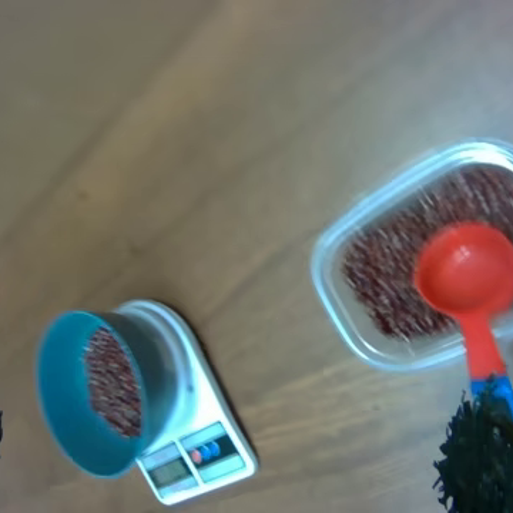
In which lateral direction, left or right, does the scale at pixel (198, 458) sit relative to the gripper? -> left
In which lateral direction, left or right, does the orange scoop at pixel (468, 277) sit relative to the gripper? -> right
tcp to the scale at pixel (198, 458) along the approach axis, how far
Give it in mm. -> 285
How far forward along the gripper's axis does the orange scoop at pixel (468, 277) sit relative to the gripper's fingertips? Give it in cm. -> 20.3
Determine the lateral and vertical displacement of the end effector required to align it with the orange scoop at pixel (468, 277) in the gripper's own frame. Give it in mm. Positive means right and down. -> [159, 70]
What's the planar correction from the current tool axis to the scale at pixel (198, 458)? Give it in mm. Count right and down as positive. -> [-34, 330]
